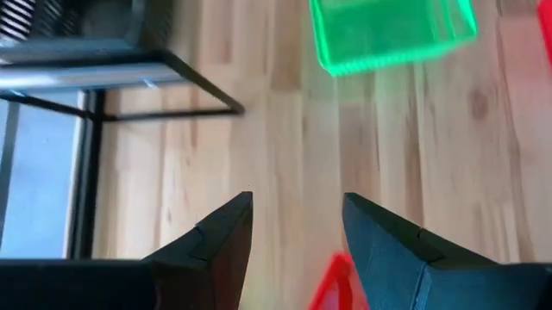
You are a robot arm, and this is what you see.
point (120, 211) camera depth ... 0.363 m
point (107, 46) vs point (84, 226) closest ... point (107, 46)
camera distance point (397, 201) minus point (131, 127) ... -0.069 m
